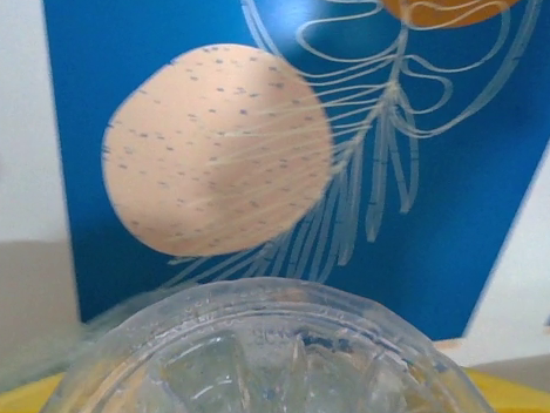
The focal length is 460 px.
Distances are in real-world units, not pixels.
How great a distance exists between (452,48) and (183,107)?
0.677 feet

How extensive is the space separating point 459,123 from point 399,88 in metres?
0.07

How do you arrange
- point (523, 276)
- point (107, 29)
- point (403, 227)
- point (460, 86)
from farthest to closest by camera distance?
point (523, 276) > point (403, 227) > point (460, 86) > point (107, 29)

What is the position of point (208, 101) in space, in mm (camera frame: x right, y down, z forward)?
(-46, -72, 315)

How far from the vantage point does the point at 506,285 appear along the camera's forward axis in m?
0.52

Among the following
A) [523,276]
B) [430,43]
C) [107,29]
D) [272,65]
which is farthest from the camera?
[523,276]

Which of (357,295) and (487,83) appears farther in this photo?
(357,295)

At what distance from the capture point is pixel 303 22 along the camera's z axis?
0.31m

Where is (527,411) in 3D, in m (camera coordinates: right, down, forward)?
(0.038, 0.031, 0.070)

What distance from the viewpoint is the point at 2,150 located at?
29.1 cm

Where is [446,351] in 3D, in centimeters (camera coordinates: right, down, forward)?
(20.3, 17.2, 54.7)

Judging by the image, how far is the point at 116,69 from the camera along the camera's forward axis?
0.29m

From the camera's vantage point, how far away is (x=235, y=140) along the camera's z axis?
1.103 feet

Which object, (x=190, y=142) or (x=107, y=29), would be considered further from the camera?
(x=190, y=142)

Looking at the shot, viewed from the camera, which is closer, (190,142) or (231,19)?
(231,19)

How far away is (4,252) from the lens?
0.33m

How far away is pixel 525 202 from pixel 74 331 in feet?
1.43

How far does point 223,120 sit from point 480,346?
438mm

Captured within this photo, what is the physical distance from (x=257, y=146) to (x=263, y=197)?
0.04 metres

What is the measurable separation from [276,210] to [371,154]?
9.0 cm

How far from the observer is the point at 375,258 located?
43.9 cm

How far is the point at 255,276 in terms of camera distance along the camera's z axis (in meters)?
0.41

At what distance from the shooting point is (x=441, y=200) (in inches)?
16.72
